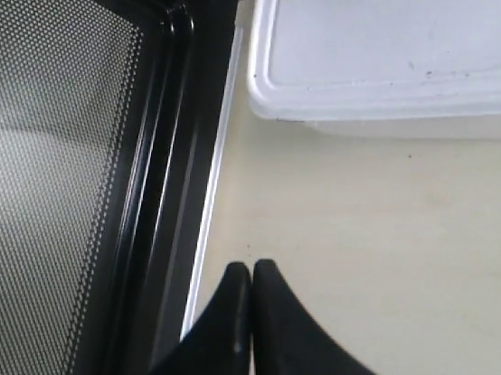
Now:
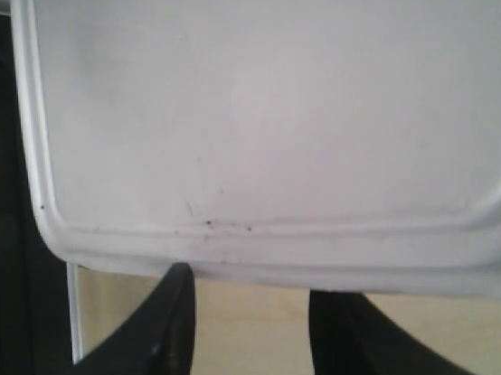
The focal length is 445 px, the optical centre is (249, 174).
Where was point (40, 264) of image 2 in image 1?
[202, 156]
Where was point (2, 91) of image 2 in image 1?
[216, 15]
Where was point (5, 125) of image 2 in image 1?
[211, 40]
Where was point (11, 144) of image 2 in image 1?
[211, 55]
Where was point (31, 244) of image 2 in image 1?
[202, 137]
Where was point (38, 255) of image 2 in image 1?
[203, 148]
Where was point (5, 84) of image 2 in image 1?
[219, 11]
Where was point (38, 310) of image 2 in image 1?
[192, 192]
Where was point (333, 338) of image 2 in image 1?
on the gripper
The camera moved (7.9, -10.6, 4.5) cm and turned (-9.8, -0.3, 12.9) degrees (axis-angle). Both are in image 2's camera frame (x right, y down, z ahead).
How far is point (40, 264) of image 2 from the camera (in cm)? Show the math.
In image 1: (202, 156)
Lens distortion: small
Without the rotation = (202, 156) rotated by (9.8, 0.3, -12.9) degrees = (192, 90)
Disparity in y = 90 - 264 = -174 px
Pixels from centre = 90 - 174 = -84 px
Depth = (focal length * move down - pixels from centre * move ahead) / disparity = (445 * (-10.6) - (-84) * 4.5) / (-174) = (-4717 - (-378)) / (-174) = -4339 / (-174) = 24.9 cm
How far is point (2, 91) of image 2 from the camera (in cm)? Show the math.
In image 1: (216, 15)
Lens distortion: small
Without the rotation = (216, 15) rotated by (9.8, 0.3, -12.9) degrees = (169, -64)
Disparity in x = 169 - 2 = 167 px
Pixels from centre = 169 - 249 = -80 px
Depth = (focal length * move right - pixels from centre * move ahead) / disparity = (445 * 7.9 - (-80) * 4.5) / 167 = (3515.5 - (-360)) / 167 = 3875.5 / 167 = 23.2 cm
